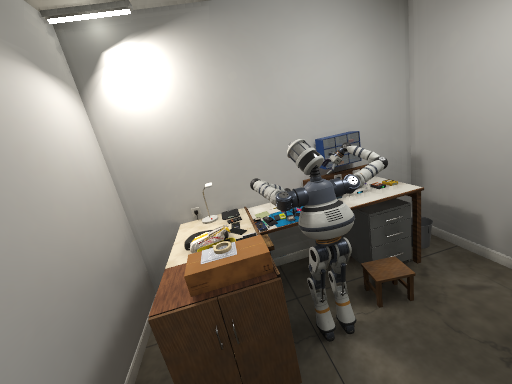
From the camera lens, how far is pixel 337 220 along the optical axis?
123.8cm

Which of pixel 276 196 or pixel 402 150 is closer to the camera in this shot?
pixel 276 196

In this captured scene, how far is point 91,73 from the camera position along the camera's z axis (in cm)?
181.5

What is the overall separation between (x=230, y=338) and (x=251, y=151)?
1.562 metres

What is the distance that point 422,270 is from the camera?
2.047 m

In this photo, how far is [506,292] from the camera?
1672 mm

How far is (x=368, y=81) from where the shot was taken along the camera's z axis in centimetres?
227.6

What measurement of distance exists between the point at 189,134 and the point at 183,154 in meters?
0.193

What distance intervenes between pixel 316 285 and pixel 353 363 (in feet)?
1.629

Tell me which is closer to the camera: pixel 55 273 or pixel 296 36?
pixel 55 273

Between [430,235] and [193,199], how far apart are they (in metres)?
2.436

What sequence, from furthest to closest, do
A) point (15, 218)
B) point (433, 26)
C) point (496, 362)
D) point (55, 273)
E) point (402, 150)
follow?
point (402, 150)
point (433, 26)
point (496, 362)
point (55, 273)
point (15, 218)

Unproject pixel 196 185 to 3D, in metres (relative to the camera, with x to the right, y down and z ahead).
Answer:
(-0.579, -0.063, 2.182)

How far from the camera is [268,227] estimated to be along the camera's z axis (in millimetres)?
1762

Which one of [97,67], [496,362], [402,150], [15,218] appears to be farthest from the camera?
[402,150]

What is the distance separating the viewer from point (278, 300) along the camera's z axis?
117.4 cm

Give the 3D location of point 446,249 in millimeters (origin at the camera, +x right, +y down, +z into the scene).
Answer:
(1911, 577, 2250)

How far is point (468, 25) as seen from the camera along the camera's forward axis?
1.760 meters

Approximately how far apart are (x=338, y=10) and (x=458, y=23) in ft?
3.170

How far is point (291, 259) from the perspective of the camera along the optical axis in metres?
2.566

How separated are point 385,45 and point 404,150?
110.7 cm

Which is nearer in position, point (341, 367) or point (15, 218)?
point (15, 218)

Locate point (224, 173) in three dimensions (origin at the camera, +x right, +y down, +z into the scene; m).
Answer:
(-0.310, -0.182, 2.207)
